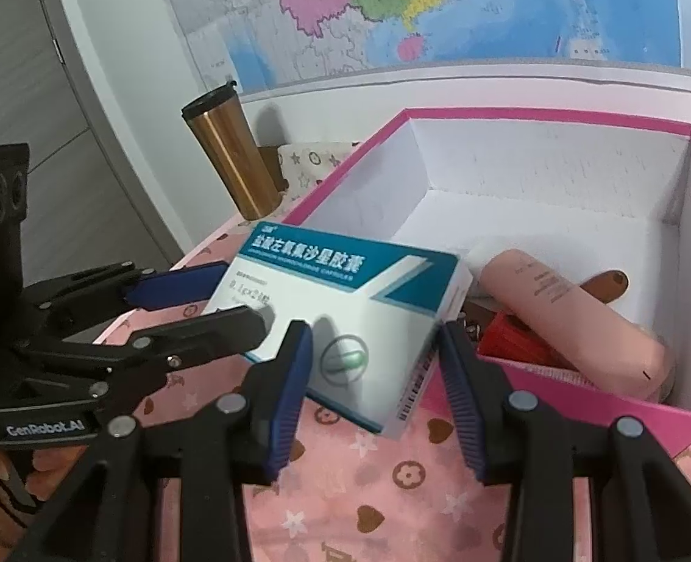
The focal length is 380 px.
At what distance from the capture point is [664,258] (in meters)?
0.229

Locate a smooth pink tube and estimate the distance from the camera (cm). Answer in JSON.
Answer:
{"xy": [577, 319], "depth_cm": 19.4}

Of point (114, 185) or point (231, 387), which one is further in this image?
point (114, 185)

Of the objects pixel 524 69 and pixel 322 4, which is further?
pixel 322 4

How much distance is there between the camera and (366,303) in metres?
0.129

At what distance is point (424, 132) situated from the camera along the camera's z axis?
362mm

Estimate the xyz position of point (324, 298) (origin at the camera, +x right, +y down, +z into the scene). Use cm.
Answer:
(-0.8, 0.7, 13.9)

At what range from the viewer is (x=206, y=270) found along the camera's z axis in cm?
18.3

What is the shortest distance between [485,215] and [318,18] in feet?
1.010

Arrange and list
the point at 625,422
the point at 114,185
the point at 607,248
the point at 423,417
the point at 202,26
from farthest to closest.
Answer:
the point at 114,185 > the point at 202,26 > the point at 607,248 > the point at 423,417 > the point at 625,422

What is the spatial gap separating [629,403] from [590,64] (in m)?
0.280

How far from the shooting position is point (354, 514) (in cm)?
20.7

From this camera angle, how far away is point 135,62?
78.1cm

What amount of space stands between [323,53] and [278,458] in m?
0.465

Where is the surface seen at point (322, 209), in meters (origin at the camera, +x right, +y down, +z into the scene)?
(-0.020, -0.058, 0.306)

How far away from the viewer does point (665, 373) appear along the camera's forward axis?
150 mm

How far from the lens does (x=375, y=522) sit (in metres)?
0.199

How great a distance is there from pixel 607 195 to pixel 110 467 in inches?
14.87
